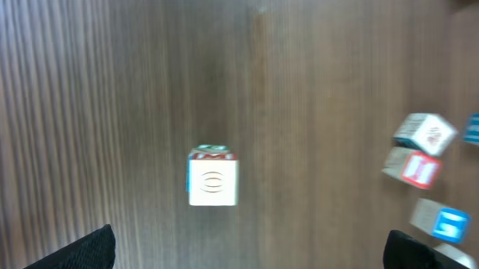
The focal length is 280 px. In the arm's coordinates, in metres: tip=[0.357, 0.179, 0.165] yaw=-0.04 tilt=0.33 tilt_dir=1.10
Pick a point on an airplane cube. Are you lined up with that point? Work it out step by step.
Airplane cube: pixel (426, 133)
Going straight down, the gripper lands at: (229, 176)
Error right in the picture ≈ 0.193 m
Error up in the picture ≈ 0.023 m
Picture right, in the arm's axes = (cos(yaw), sin(yaw)) = (cos(-0.04), sin(-0.04)) = (0.999, -0.040)
Picture up, in the arm's axes = (-sin(yaw), cos(yaw)) = (0.040, 0.999)
Move = error right × picture right + error up × picture up = 0.193 × (0.999, -0.040) + 0.023 × (0.040, 0.999) = (0.194, 0.015) m
New position = tip + move = (0.357, 0.179) + (0.194, 0.015) = (0.551, 0.194) m
Distance to move = √(0.194² + 0.015²) = 0.195 m
Lined up (within 0.02 m)? 0.195 ≥ 0.02, so no
